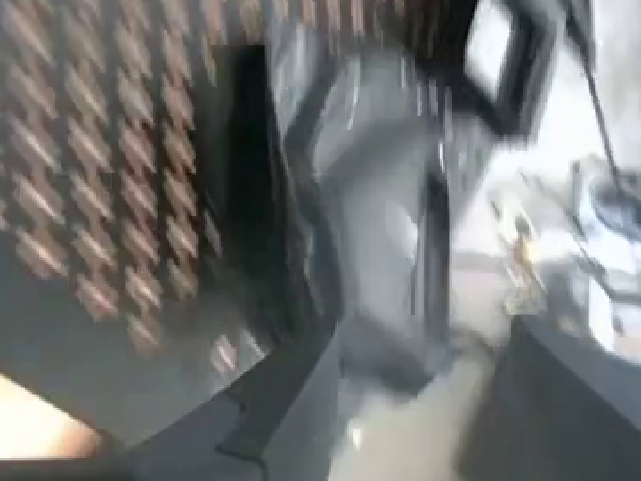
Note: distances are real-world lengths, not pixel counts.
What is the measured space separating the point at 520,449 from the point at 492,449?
109 mm

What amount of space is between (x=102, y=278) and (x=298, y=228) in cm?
4.8

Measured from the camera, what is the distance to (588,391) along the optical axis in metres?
0.07

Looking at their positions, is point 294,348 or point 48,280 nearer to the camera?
point 294,348

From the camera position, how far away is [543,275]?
256.8 centimetres

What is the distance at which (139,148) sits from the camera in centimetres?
14.2

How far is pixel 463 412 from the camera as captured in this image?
2161mm

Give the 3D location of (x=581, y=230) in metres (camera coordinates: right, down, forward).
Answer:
(1.333, -0.050, 2.830)

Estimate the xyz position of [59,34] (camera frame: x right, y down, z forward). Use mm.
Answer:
(-55, -43, 127)

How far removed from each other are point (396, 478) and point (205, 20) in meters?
1.95

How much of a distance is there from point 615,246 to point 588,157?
1.737 feet

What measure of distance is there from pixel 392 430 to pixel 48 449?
5.574 feet

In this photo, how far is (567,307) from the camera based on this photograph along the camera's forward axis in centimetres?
273.1

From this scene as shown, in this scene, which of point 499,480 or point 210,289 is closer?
point 210,289

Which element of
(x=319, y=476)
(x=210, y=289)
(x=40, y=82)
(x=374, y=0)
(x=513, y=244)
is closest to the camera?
(x=319, y=476)

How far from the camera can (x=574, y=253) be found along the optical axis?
109.95 inches

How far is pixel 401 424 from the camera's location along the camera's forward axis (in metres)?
1.89

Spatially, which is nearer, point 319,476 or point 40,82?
point 319,476

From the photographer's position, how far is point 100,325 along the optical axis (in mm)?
140

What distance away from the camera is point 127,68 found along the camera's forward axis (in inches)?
5.44

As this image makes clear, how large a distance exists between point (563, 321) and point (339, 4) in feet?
9.21

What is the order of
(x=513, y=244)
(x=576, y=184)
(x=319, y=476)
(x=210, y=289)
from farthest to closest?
(x=576, y=184), (x=513, y=244), (x=210, y=289), (x=319, y=476)

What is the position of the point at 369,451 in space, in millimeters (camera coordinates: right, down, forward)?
(155, 653, 1778)
